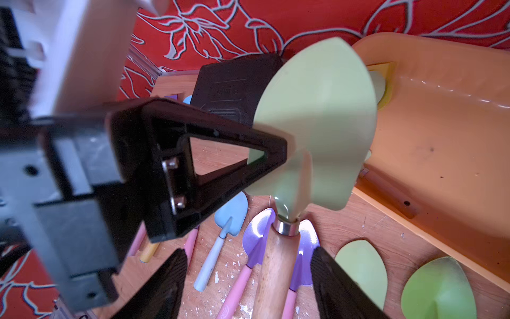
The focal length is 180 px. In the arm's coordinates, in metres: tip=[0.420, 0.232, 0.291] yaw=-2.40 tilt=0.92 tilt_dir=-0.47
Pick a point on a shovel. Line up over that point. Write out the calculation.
Shovel: pixel (231, 214)
Where the gripper would land: (313, 240)
Offset right in the image ≈ -0.168 m
Offset up in the image ≈ 0.046 m
Image right, in the arm's axes = (cos(yaw), sin(yaw)) = (cos(-2.40), sin(-2.40)) = (-0.737, -0.675)
Image up, in the arm's axes = (-sin(yaw), cos(yaw)) = (0.675, -0.737)
Move = offset right × image right + offset up × image up = -0.168 × (-0.737, -0.675) + 0.046 × (0.675, -0.737) = (0.155, 0.079) m
Goal = tip + move = (0.420, 0.232) + (0.155, 0.079) = (0.575, 0.311) m
Distance to move = √(0.155² + 0.079²) = 0.174 m
Already lined up (within 0.02 m)? 0.174 ≥ 0.02, so no
